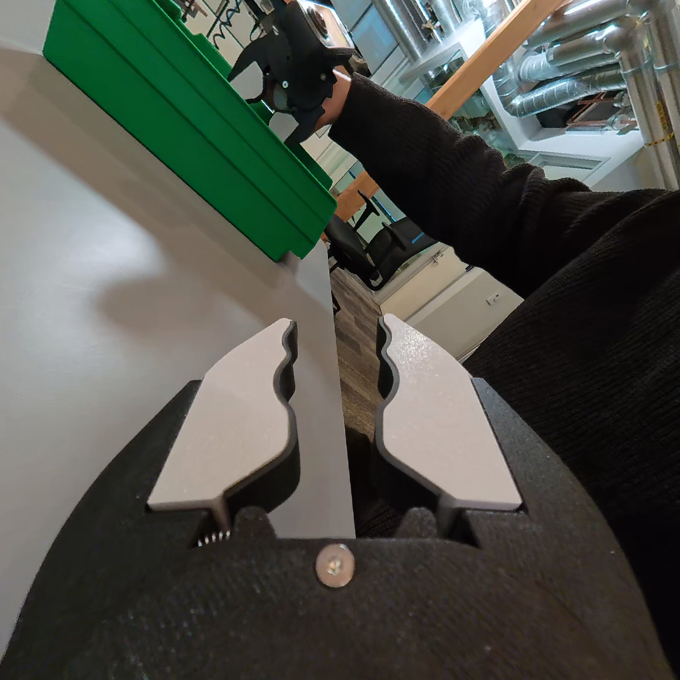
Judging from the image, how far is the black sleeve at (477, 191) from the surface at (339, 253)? 1837 millimetres
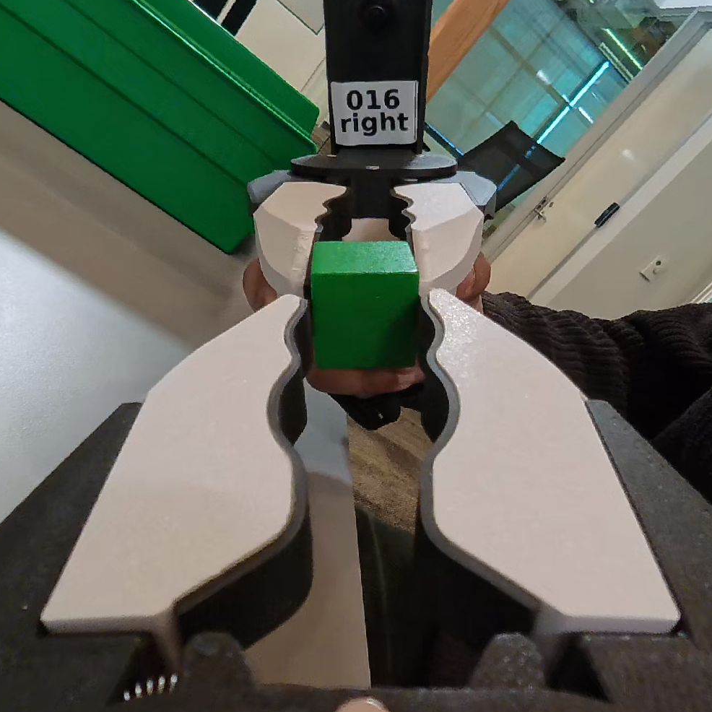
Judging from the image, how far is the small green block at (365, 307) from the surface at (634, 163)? 3896 millimetres
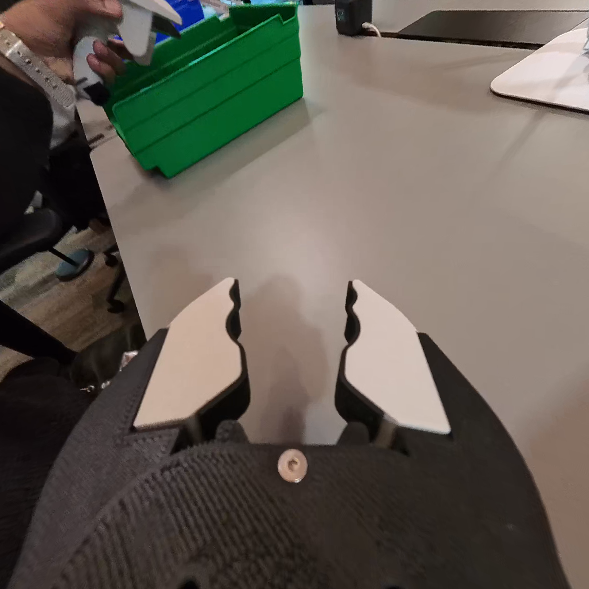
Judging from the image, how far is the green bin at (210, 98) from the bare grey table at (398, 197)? 292 millimetres
